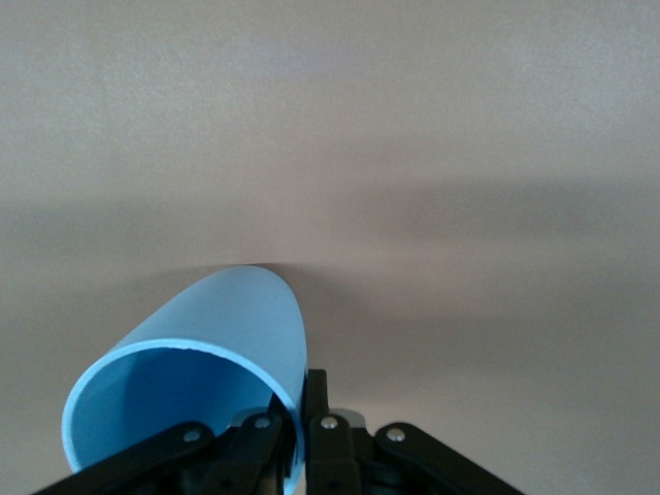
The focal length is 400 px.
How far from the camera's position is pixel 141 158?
205 mm

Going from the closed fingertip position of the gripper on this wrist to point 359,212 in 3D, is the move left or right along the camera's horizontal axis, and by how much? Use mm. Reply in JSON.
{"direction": "right", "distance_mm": 25}

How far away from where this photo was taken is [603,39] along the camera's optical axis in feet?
0.600

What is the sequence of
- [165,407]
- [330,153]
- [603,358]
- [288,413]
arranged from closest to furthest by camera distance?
[288,413] < [165,407] < [330,153] < [603,358]

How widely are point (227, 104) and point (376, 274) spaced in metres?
0.116

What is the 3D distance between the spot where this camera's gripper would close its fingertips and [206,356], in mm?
69

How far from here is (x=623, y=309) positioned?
215 millimetres

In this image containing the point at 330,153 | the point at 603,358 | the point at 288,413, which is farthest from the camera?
the point at 603,358

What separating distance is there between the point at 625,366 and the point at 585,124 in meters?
0.138

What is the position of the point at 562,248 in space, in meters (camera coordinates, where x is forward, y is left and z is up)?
(0.208, -0.121, 0.001)

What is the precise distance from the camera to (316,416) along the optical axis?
0.122 meters

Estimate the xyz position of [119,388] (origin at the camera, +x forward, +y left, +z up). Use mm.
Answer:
(153, 83, -54)

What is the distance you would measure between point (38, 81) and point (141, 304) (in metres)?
0.124

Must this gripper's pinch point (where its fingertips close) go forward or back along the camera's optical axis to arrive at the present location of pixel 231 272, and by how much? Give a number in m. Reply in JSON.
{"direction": "forward", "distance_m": 0.030}

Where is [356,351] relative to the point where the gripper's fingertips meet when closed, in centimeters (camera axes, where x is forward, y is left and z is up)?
(6.4, -2.4, 0.2)

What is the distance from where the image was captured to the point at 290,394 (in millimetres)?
125

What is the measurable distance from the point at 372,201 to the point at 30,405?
244mm

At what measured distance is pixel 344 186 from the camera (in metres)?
0.204

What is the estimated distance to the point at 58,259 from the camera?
8.67 inches

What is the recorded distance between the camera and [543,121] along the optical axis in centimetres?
19.3

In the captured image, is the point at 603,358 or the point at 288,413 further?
the point at 603,358

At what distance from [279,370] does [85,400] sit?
0.067 meters

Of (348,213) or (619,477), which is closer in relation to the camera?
(348,213)

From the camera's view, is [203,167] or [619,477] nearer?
[203,167]

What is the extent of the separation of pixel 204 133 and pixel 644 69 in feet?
0.697

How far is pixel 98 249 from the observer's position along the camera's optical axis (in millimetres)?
218

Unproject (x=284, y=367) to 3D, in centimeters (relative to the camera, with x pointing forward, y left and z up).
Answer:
(13.1, 1.6, -3.9)
